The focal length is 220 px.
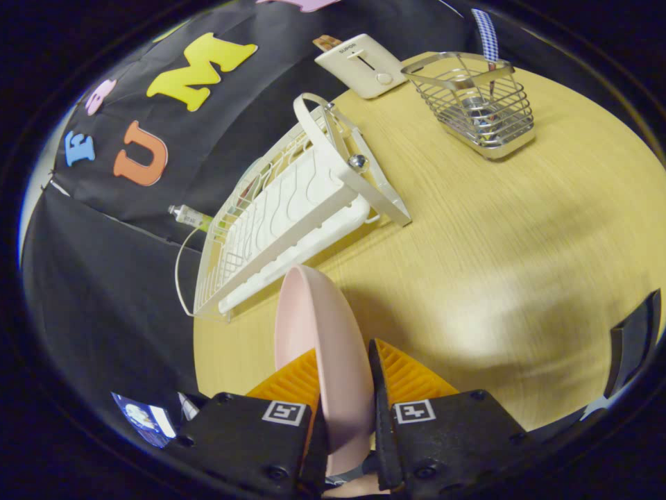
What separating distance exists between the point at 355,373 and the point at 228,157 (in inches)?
34.29

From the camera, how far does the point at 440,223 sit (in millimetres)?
167

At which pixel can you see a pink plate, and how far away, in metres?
(319, 327), 0.094 metres

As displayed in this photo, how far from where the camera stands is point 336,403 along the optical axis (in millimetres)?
66

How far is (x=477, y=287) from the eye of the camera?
12.7cm

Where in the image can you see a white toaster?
[361,64]

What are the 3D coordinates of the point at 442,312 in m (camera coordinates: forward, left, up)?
(0.139, -0.077, -0.050)

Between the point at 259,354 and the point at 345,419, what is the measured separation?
0.28 m

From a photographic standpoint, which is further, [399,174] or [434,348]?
[399,174]

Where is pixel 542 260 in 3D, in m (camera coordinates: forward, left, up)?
(0.096, -0.135, -0.007)

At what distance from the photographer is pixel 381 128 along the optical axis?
288 millimetres

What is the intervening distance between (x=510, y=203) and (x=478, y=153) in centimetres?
7.3

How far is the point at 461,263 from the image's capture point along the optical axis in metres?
0.14

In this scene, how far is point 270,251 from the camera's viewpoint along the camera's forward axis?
0.666ft

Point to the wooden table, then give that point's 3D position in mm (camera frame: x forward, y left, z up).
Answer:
(527, 243), at (108, -130, 6)

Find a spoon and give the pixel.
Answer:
(485,42)

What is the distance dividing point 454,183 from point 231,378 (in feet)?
1.71

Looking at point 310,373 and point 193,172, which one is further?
point 193,172

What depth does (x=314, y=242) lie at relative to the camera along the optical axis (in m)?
0.21

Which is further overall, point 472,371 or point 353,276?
point 353,276

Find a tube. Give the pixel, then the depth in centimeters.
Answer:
(191, 217), 58.2 centimeters

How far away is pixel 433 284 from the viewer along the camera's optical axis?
0.15 metres

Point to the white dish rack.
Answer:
(291, 215)
